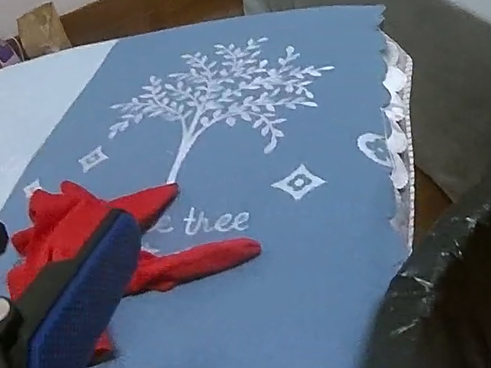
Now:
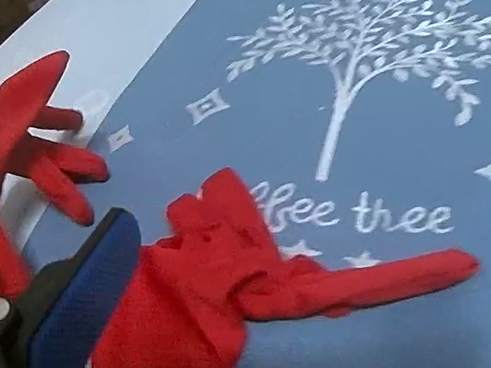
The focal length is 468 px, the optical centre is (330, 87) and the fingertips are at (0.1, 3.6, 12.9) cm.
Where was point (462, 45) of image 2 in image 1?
[282, 92]
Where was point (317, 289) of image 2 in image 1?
[148, 269]
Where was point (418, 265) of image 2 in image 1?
[215, 248]
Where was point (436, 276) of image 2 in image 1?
[225, 255]
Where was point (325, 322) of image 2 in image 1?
[157, 295]
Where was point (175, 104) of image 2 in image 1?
[71, 160]
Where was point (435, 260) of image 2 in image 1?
[227, 244]
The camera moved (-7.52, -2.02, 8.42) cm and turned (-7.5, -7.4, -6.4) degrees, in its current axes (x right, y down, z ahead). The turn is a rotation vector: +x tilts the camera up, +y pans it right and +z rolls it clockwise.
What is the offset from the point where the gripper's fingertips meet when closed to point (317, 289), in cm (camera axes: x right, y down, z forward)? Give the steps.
Same point in image 1: (148, 269)
Lens distortion: too large to triangulate
Depth by eye ≈ 17.1 cm
Right of the camera ≈ -0.5 cm
Down from the camera ≈ 7.9 cm
Offset = (right, down, depth) - fingertips = (-0.5, 7.9, 17.1) - (0.1, 3.6, 12.9) = (-0.6, 4.3, 4.2) cm
Between the fingers? no
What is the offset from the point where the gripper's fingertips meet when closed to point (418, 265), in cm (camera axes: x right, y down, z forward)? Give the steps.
Same point in image 1: (215, 248)
Lens distortion: too large to triangulate
Depth by eye ≈ 17.3 cm
Right of the camera ≈ 3.5 cm
Down from the camera ≈ 7.0 cm
Offset = (right, down, depth) - fingertips = (3.5, 7.0, 17.3) - (0.1, 3.6, 12.9) = (3.4, 3.4, 4.4) cm
Between the fingers? no
